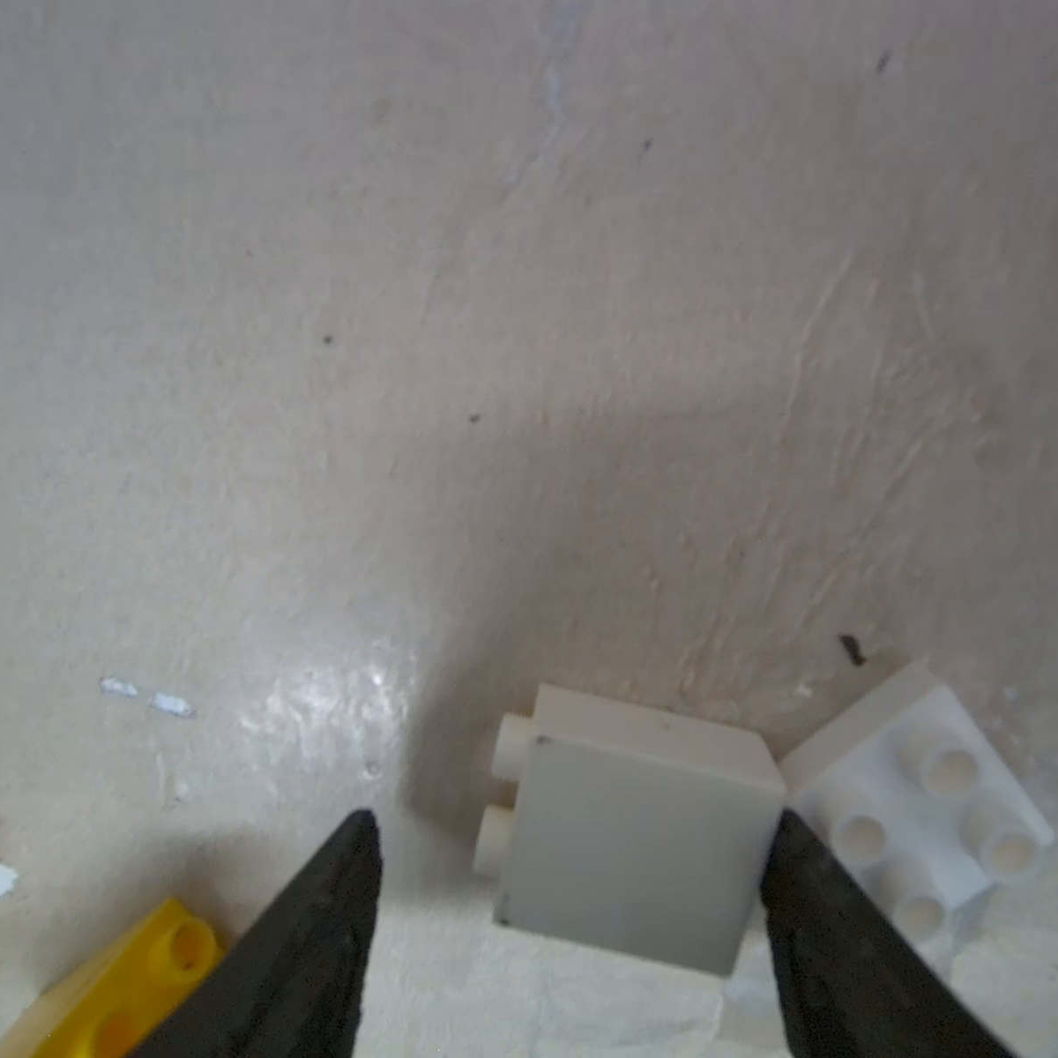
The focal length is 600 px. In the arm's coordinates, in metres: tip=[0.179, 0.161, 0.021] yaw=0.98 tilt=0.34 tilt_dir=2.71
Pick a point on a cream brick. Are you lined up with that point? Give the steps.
Cream brick: at (629, 852)
Spot straight below the gripper: (567, 862)
Error right in the picture ≈ 0.010 m
Error up in the picture ≈ 0.005 m
Picture right, in the arm's axes = (cos(yaw), sin(yaw)) = (cos(0.98), sin(0.98)) = (0.557, 0.830)
Picture up, in the arm's axes = (-sin(yaw), cos(yaw)) = (-0.830, 0.557)
Move = error right × picture right + error up × picture up = 0.010 × (0.557, 0.830) + 0.005 × (-0.830, 0.557) = (0.001, 0.011) m
Target = tip + move = (0.179, 0.161) + (0.001, 0.011) = (0.180, 0.172) m
Distance to move = √(0.001² + 0.011²) = 0.011 m
Lined up (within 0.02 m)? 0.011 < 0.02, so yes
